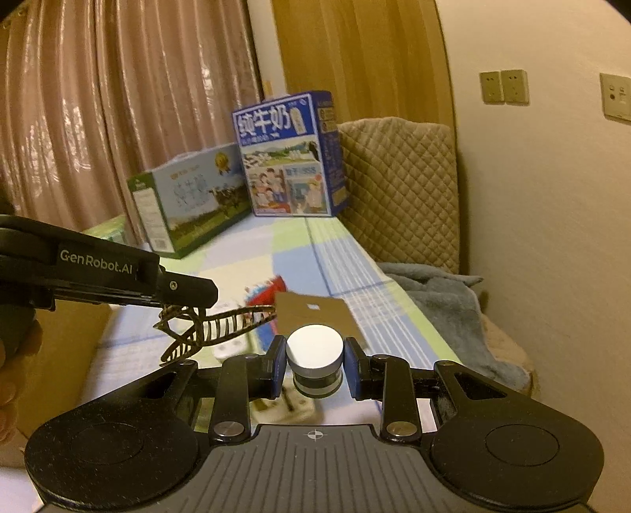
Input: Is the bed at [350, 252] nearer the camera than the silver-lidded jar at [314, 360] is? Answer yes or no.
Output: no
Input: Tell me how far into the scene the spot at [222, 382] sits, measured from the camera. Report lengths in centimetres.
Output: I'd say 7.8 cm.
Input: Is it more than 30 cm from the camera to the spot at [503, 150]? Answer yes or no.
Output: yes
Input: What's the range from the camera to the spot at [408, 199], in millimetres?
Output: 766 mm.
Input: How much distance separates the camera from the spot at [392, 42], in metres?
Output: Roughly 0.616 m from the viewpoint.
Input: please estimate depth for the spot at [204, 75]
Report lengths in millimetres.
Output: 1169 mm.
